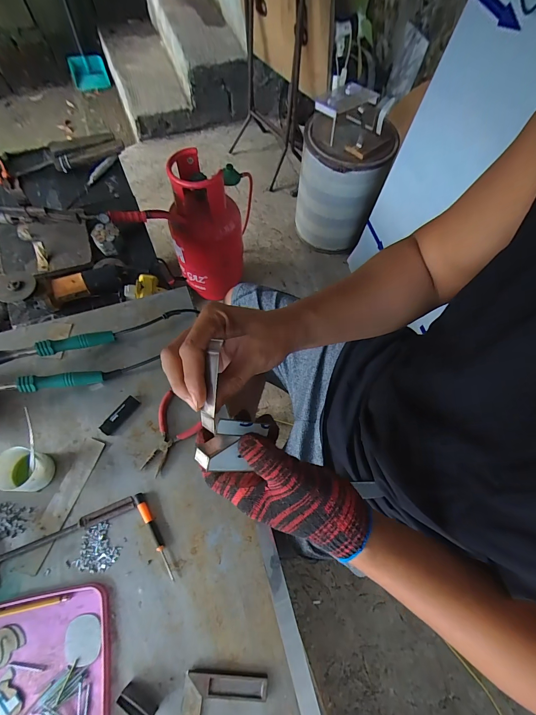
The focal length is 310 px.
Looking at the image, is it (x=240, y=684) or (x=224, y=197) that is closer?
(x=240, y=684)

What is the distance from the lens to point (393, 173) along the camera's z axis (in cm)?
135.6

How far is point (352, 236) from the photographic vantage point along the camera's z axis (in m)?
1.71

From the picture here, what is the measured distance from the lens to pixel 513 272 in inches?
9.92

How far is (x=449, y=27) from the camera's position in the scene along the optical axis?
1785 millimetres

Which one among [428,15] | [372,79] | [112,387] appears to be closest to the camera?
[112,387]

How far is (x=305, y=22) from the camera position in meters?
1.59

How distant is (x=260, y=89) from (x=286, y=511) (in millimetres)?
2729

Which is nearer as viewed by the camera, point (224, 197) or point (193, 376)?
point (193, 376)

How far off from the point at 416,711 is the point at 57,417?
4.580ft

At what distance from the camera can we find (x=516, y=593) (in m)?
0.23

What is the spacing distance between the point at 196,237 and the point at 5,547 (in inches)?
43.68

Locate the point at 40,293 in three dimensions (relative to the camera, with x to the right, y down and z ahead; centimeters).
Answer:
(-56.6, -14.5, 80.5)

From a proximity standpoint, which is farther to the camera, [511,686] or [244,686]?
[244,686]

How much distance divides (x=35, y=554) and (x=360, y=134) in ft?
5.87

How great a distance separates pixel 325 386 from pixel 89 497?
1.445ft

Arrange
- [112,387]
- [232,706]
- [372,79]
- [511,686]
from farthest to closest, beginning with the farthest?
[372,79] → [112,387] → [232,706] → [511,686]

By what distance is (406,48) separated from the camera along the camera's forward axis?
2.01 meters

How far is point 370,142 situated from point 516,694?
1.74 meters

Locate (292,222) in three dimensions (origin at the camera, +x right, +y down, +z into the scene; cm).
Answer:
(14.1, -76.3, 198.2)

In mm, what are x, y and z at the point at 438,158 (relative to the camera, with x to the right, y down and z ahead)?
(617, -696, 1246)

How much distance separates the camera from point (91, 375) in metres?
0.57

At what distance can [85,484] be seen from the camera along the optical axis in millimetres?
495
